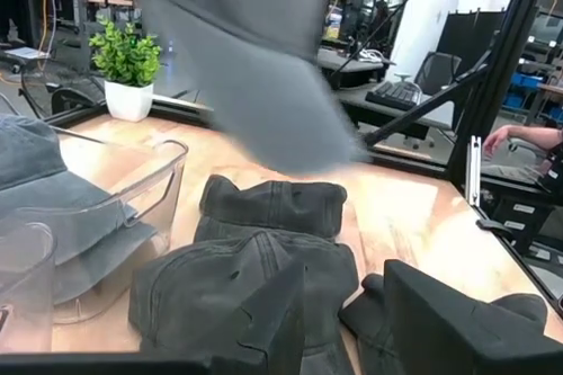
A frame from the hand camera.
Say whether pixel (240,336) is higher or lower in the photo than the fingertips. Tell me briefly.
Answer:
In the photo, pixel (240,336) appears lower than the fingertips.
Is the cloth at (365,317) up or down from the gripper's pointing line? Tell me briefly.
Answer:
The gripper should go down.
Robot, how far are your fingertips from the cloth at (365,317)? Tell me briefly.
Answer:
22.2 cm from the fingertips.
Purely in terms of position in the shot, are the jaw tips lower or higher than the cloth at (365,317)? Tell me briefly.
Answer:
The jaw tips are higher in the shot.
